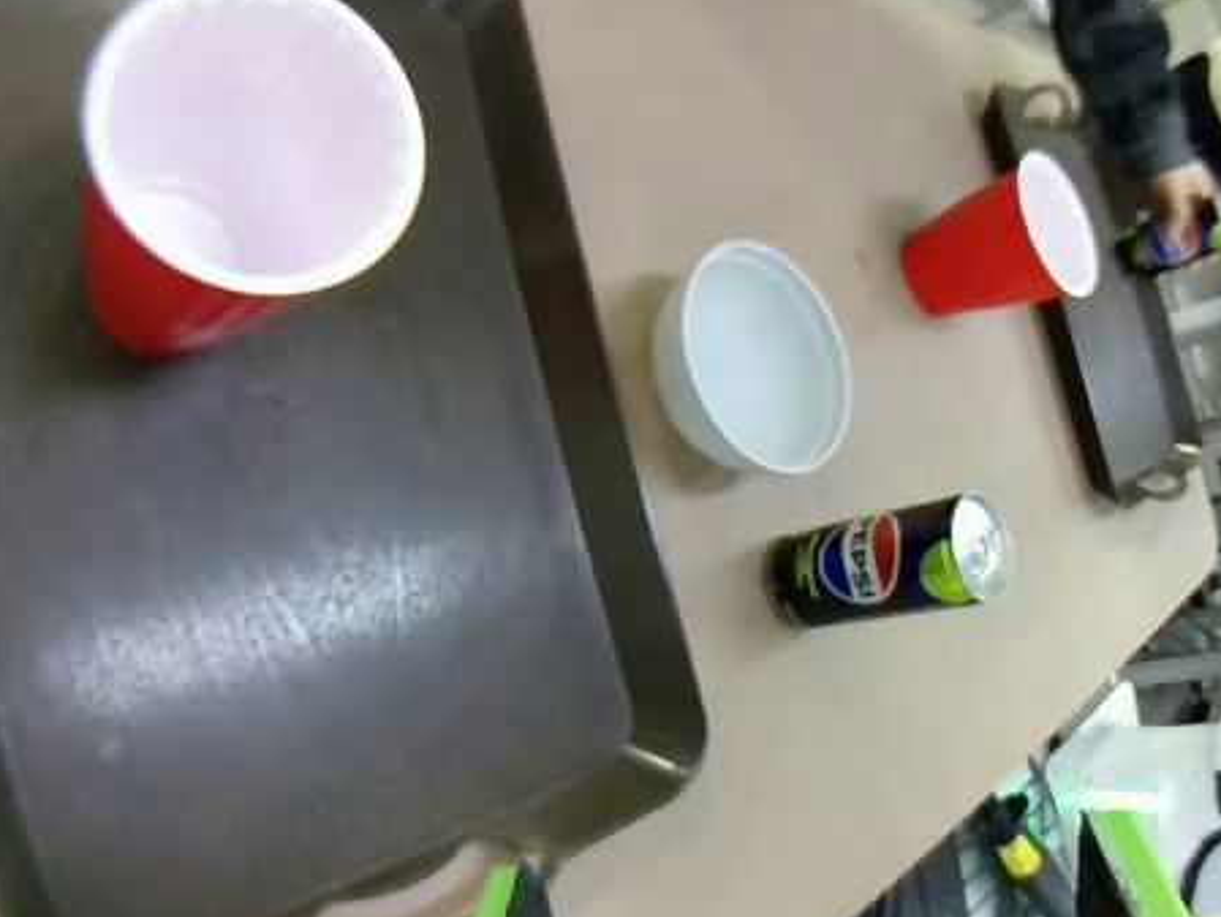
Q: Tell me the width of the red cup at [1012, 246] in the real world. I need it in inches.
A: Looks like 3.1 in.
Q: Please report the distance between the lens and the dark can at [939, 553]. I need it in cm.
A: Its depth is about 42.9 cm.
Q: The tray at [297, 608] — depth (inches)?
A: Estimated at 12.9 in.
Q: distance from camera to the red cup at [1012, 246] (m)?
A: Close to 0.586 m.
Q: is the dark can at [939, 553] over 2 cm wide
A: Yes.
